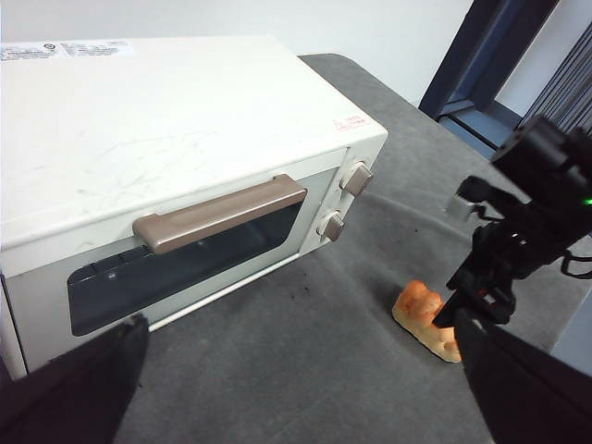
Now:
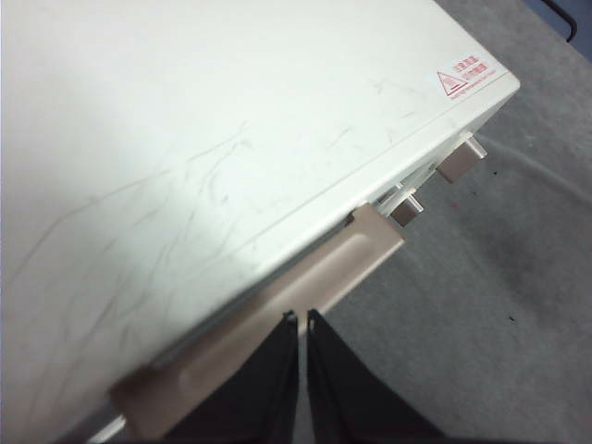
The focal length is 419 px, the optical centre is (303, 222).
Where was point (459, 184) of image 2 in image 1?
[387, 235]
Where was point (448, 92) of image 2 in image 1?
[338, 129]
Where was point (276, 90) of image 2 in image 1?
[235, 115]
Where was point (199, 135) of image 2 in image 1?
[190, 126]
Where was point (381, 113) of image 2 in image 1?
[295, 131]
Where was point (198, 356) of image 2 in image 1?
[180, 215]
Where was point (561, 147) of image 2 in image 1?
[471, 218]
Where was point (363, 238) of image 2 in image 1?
[279, 185]
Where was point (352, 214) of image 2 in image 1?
[276, 176]
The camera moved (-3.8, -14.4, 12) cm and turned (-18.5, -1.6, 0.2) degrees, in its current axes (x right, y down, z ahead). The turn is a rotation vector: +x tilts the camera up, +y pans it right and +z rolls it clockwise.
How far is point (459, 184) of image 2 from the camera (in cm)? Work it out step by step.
In image 1: (387, 235)
Lens distortion: small
Corrected for the turn = (387, 235) rotated by (18.5, 1.6, -0.2) degrees = (403, 95)
Parallax in y = 95 - 184 = -89 px
Pixels from centre = 95 - 222 = -127 px
Depth = (focal length × move down - pixels from centre × move ahead) / parallax = (419 × (-14.4) - (-127) × 12) / (-89) = (-6033.6 - (-1524)) / (-89) = -4509.6 / (-89) = 50.7 cm
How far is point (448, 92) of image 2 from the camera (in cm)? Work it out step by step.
In image 1: (338, 129)
Lens distortion: small
Corrected for the turn = (338, 129) rotated by (18.5, 1.6, -0.2) degrees = (355, -31)
Parallax in y = -31 - 92 = -123 px
Pixels from centre = -31 - 222 = -253 px
Depth = (focal length × move down - pixels from centre × move ahead) / parallax = (419 × (-14.4) - (-253) × 12) / (-123) = (-6033.6 - (-3036)) / (-123) = -2997.6 / (-123) = 24.4 cm
